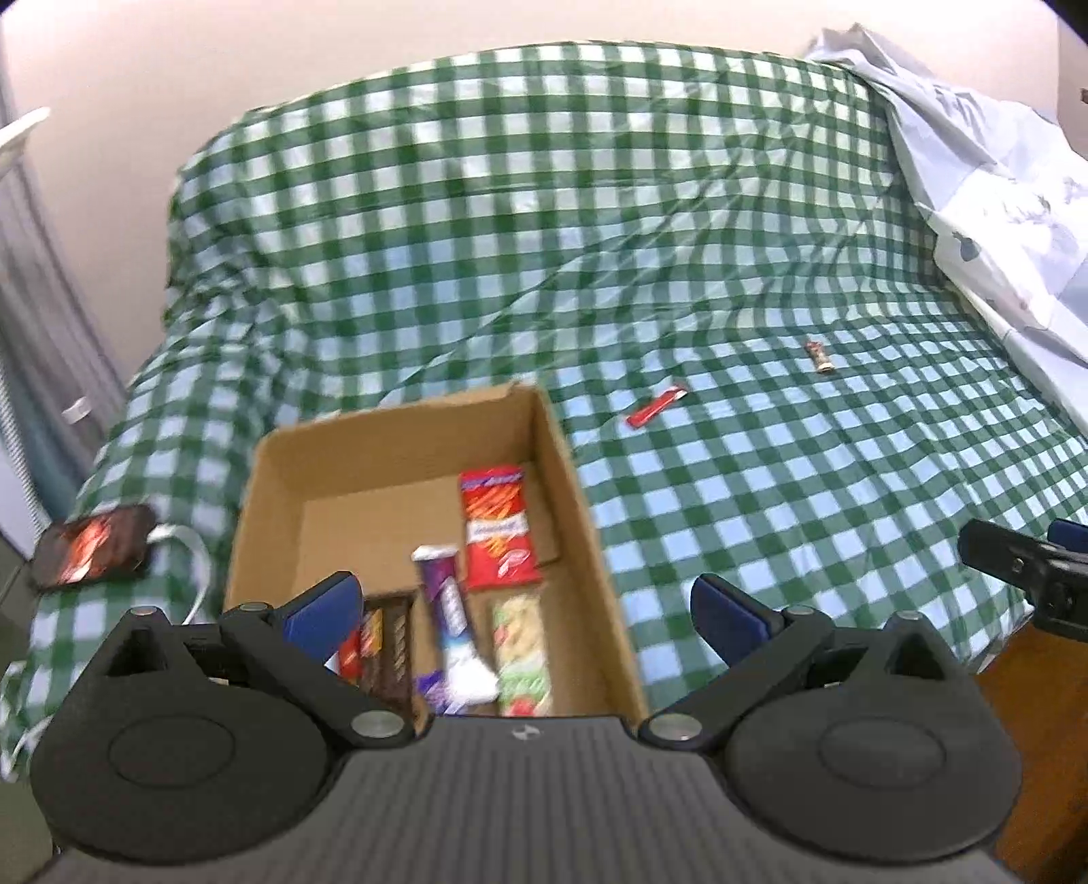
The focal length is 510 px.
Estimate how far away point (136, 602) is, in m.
0.304
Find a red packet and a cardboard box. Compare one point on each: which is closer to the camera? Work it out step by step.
Red packet: at (500, 553), depth ≈ 45.7 cm
Cardboard box: at (349, 492), depth ≈ 53.0 cm
Compare the depths: 45.7 < 53.0
Closer to the camera: red packet
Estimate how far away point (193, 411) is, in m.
0.472
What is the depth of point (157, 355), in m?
0.542
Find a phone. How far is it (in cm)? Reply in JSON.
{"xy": [103, 545], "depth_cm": 31.5}
